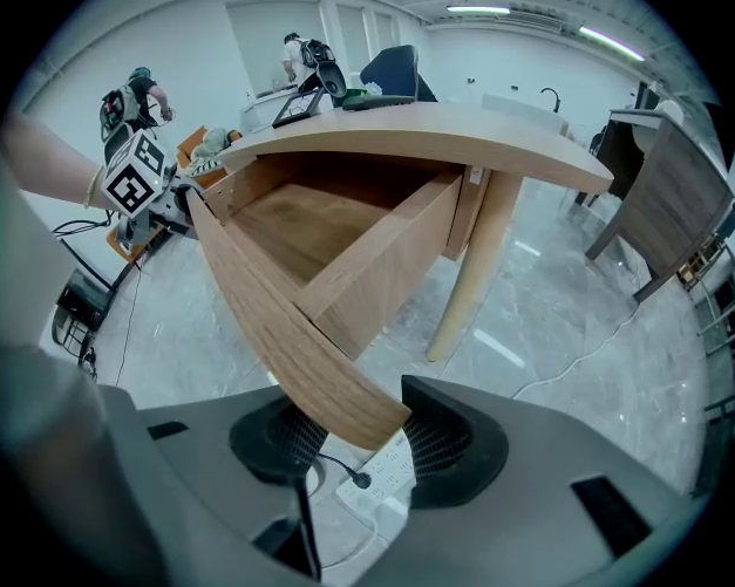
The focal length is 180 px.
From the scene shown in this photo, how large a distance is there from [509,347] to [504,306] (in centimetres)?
13.1

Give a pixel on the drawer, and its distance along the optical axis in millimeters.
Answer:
(287,227), 175 millimeters

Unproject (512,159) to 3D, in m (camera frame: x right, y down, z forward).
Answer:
(0.075, -0.068, 0.060)

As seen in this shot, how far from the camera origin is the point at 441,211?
4.37 inches

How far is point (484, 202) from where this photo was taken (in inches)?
5.37

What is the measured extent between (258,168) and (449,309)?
0.41 m

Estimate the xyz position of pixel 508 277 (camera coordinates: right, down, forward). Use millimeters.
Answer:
(490, -54, 514)

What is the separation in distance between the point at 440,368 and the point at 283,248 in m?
0.44

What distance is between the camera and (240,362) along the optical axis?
482 millimetres

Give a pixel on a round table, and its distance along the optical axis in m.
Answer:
(439, 138), 0.070 m

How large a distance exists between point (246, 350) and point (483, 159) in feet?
2.24

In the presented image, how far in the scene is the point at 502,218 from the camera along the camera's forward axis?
5.35 inches

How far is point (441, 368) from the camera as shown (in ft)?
1.35

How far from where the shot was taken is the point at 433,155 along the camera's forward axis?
0.08 meters

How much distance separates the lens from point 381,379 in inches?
16.45

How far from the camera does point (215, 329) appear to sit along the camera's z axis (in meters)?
0.56

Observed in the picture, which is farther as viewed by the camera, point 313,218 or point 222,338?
point 222,338

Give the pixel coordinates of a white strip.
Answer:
(386, 466)

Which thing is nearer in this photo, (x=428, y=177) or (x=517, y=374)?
(x=428, y=177)

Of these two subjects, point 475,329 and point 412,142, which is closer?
point 412,142
